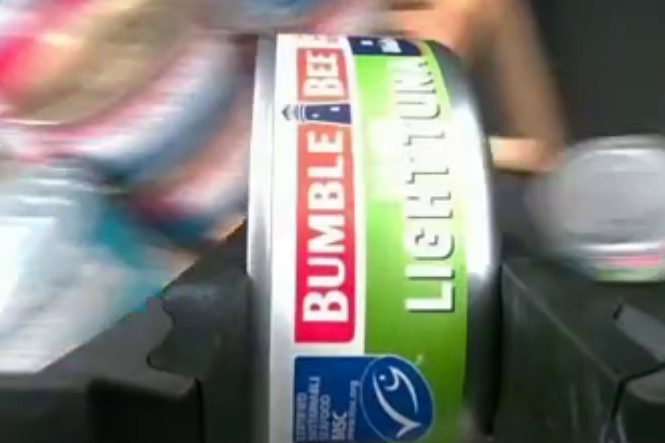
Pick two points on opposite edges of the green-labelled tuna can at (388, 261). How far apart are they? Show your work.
Physical span ≈ 3.3 cm
Edge pixels: (247, 261), (497, 261)
Apparent span = 497 - 247 = 250 px
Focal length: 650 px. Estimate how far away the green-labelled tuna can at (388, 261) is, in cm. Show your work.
Depth = focal length * physical span / apparent span = 650 * 3.3 / 250 = 8.6 cm
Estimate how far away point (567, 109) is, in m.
0.464
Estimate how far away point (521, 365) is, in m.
0.081
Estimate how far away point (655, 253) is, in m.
0.334
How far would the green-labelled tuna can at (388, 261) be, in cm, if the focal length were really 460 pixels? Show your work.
Depth = focal length * physical span / apparent span = 460 * 3.3 / 250 = 6.1 cm
